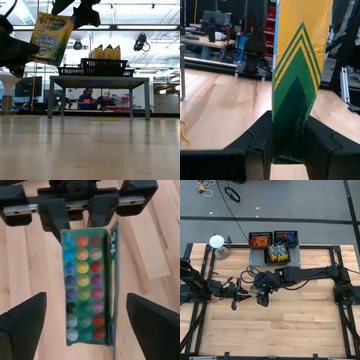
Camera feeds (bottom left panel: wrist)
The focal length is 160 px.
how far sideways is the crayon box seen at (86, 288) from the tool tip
Left by 2 millimeters.

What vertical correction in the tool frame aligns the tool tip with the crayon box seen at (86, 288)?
Up by 4 millimeters.

